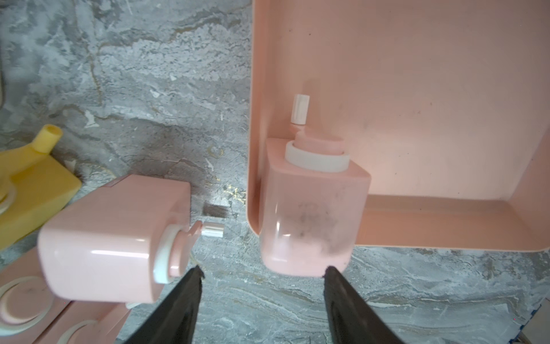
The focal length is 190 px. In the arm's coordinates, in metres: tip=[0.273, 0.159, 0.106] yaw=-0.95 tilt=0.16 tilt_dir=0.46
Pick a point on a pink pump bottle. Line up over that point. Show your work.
Pink pump bottle: at (316, 185)
Going straight down, the gripper lands at: (264, 255)
Offset right in the image ≈ 0.025 m
Offset up in the image ≈ 0.041 m
Image right, in the arm's axes = (cos(yaw), sin(yaw)) = (cos(-0.95), sin(-0.95)) = (0.582, -0.813)
Image up, in the arm's axes = (-sin(yaw), cos(yaw)) = (0.813, 0.582)
Move = offset right × image right + offset up × image up = 0.025 × (0.582, -0.813) + 0.041 × (0.813, 0.582) = (0.048, 0.004) m
Goal = tip + move = (0.273, 0.159) + (0.048, 0.004) = (0.321, 0.163) m
Length of the move = √(0.048² + 0.004²) = 0.048 m
Lined up already (within 0.02 m)? 0.048 ≥ 0.02, so no
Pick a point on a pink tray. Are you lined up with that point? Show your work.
Pink tray: at (424, 79)
Going straight down, the gripper lands at: (264, 255)
Offset right in the image ≈ 0.131 m
Offset up in the image ≈ 0.096 m
Image right, in the arm's axes = (cos(yaw), sin(yaw)) = (cos(-0.95), sin(-0.95)) = (0.582, -0.813)
Image up, in the arm's axes = (-sin(yaw), cos(yaw)) = (0.813, 0.582)
Move = offset right × image right + offset up × image up = 0.131 × (0.582, -0.813) + 0.096 × (0.813, 0.582) = (0.154, -0.051) m
Goal = tip + move = (0.273, 0.159) + (0.154, -0.051) = (0.427, 0.108) m
Length of the move = √(0.154² + (-0.051)²) = 0.162 m
Lined up (within 0.02 m)? 0.162 ≥ 0.02, so no
